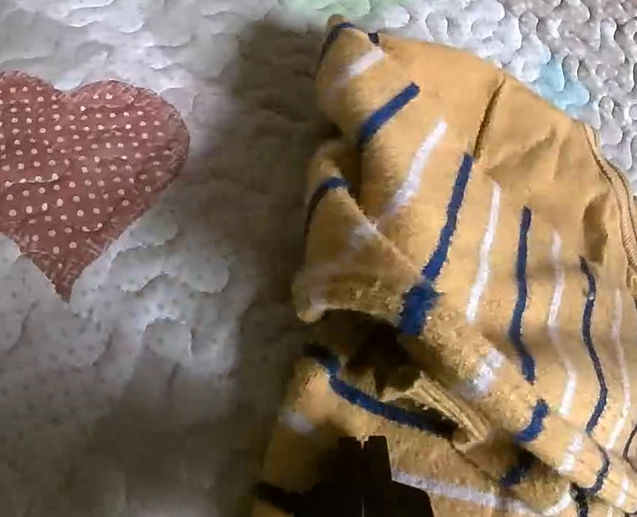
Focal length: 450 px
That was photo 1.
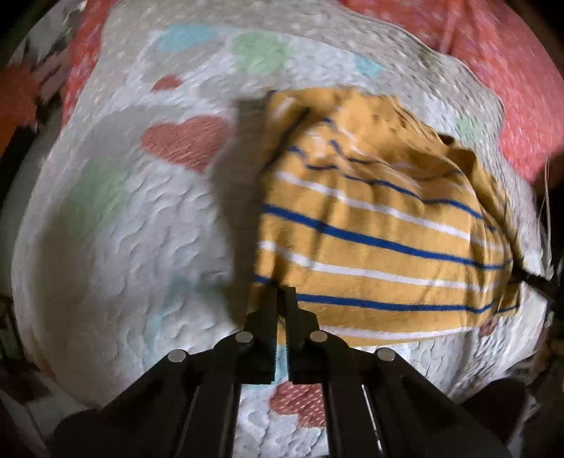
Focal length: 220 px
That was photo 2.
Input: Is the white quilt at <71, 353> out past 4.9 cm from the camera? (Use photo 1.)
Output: Yes
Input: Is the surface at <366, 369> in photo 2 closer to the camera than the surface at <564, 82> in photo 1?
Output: Yes
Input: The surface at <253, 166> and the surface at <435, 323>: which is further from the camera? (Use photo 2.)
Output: surface at <253, 166>
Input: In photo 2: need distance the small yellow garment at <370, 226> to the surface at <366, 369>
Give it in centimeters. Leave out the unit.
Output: 9
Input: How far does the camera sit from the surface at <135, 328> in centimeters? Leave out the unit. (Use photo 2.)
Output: 12
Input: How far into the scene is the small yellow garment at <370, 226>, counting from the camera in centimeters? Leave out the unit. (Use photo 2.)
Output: 13
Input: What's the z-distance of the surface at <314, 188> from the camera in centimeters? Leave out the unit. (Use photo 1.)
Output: 13
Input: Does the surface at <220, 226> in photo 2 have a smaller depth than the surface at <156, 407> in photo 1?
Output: No
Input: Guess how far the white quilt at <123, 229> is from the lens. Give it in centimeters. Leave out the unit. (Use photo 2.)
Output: 14
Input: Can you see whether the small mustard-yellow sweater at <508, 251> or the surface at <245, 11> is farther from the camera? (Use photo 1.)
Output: surface at <245, 11>
